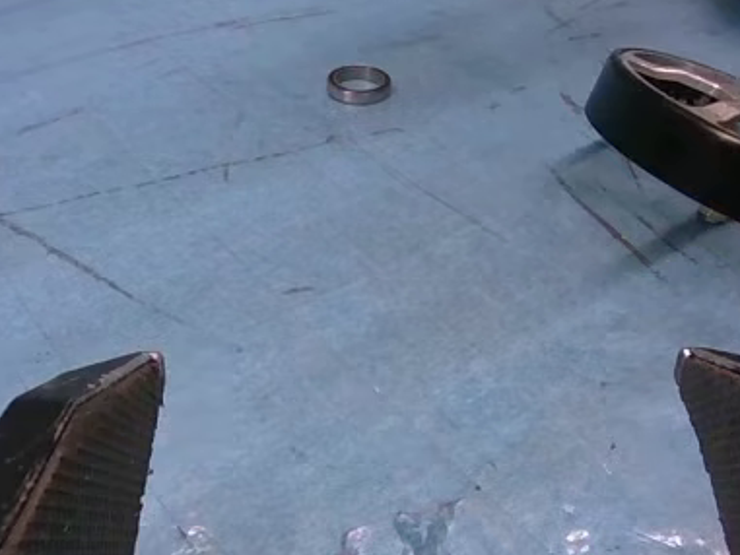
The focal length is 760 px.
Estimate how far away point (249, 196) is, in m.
0.200
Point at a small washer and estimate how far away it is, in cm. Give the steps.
Pixel: (377, 84)
Endpoints: (329, 84), (391, 84)
Span in pixels = 391 - 329 = 62 px
Real span ≈ 2.1 cm
Depth = focal length · real span / span in pixels = 760 · 2.1 / 62 = 25.7 cm
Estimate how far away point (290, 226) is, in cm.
19.1
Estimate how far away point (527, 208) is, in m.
0.201
